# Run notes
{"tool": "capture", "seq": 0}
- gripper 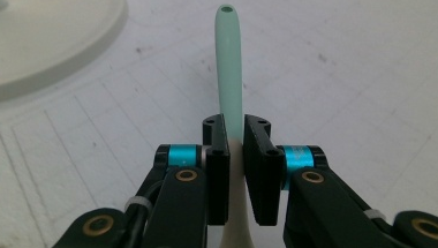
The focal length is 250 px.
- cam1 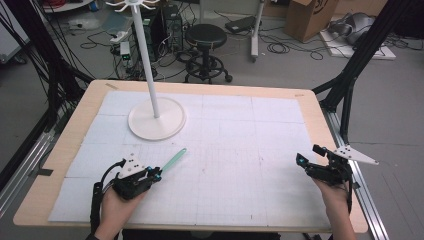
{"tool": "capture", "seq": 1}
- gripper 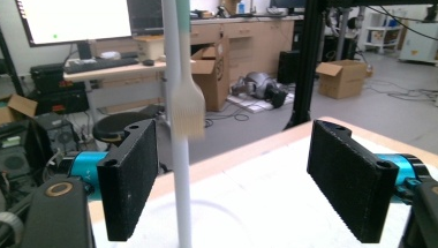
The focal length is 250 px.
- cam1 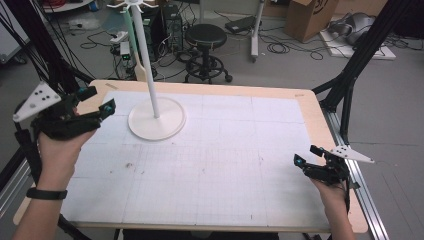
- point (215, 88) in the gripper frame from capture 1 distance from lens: 240 cm
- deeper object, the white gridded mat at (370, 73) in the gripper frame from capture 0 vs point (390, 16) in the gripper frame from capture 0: Point (390, 16) in the gripper frame from capture 0
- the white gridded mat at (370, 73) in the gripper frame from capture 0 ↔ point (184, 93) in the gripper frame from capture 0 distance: 14 cm
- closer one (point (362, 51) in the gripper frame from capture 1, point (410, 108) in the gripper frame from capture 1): Point (410, 108) in the gripper frame from capture 1
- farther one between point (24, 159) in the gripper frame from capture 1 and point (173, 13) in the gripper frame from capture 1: Point (24, 159) in the gripper frame from capture 1
